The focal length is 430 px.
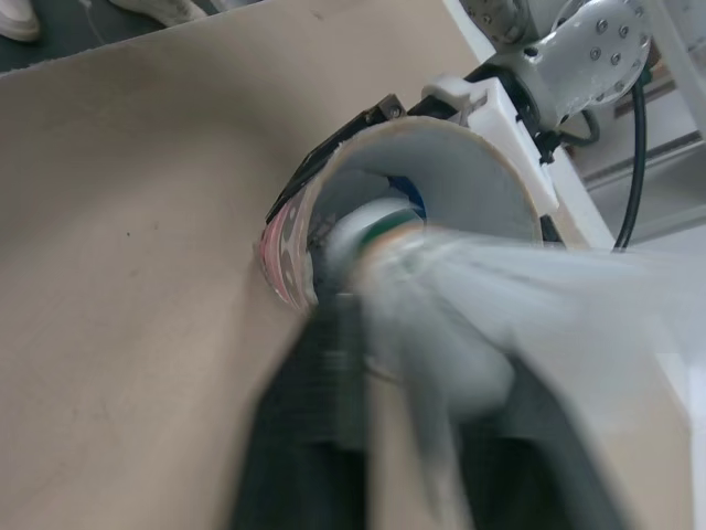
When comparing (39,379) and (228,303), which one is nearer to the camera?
(39,379)

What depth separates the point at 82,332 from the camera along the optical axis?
6.64 inches

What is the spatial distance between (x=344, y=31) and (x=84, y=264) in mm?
273

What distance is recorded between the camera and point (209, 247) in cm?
21.4

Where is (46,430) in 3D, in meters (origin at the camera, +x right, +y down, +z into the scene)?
(-0.110, 0.059, 0.153)

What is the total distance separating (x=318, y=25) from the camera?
325 millimetres

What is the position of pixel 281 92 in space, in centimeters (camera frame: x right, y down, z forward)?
(-4.7, -11.1, 27.8)

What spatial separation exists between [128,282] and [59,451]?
0.222ft

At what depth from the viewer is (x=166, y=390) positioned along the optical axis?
0.184 m

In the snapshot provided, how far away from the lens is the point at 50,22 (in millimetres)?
891

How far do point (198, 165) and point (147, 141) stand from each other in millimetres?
26

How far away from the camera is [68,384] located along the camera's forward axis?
0.161 metres

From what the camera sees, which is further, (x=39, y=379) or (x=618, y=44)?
(x=618, y=44)

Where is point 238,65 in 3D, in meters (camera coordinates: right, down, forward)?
(-0.070, -0.120, 0.260)

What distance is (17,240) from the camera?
163 millimetres

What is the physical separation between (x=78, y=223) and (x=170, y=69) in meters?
0.101

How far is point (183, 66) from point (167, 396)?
0.563ft

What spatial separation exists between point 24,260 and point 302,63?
0.214 meters

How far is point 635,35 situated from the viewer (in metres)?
0.206

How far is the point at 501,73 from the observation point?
20.3 cm
